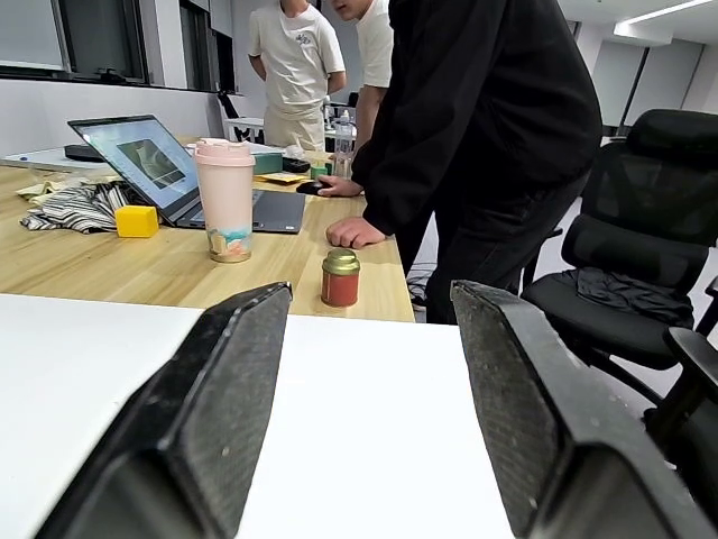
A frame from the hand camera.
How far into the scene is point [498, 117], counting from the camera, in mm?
701mm
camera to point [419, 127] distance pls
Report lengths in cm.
63.4cm
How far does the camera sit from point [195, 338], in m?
0.066m
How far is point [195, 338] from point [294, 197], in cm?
97.8cm
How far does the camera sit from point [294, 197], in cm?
99.3cm
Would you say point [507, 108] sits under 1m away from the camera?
yes
